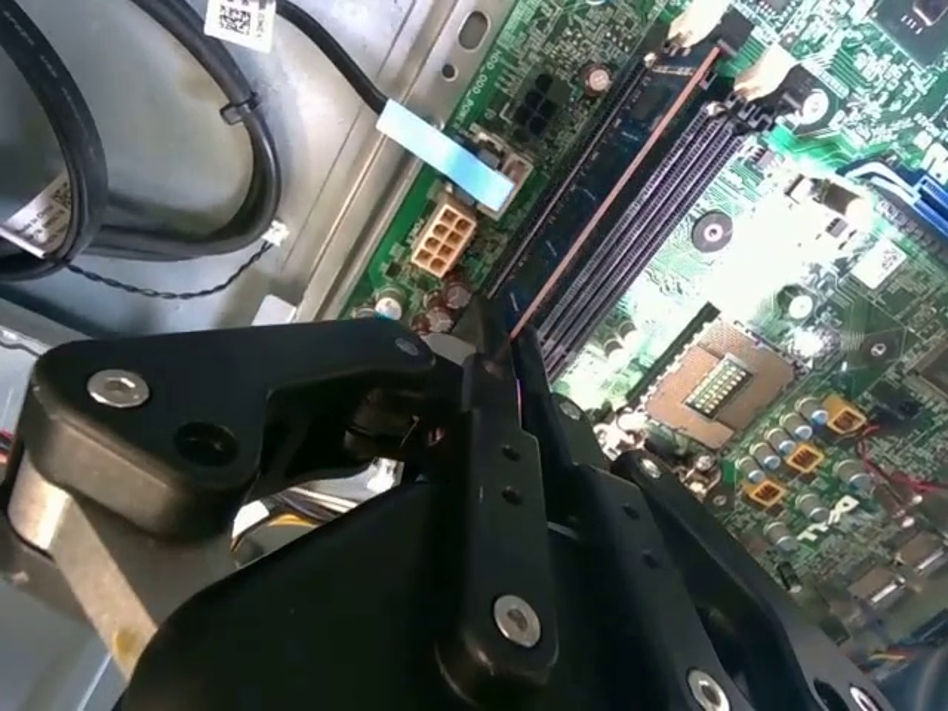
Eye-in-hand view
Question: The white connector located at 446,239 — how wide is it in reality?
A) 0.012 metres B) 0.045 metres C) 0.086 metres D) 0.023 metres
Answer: A

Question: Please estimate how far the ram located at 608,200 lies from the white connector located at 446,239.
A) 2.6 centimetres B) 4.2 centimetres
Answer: B

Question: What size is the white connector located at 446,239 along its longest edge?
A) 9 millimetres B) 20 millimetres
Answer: B

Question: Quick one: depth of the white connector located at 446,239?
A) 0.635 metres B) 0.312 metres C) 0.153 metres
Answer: C

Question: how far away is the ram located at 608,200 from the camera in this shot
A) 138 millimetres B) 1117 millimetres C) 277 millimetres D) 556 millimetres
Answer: A

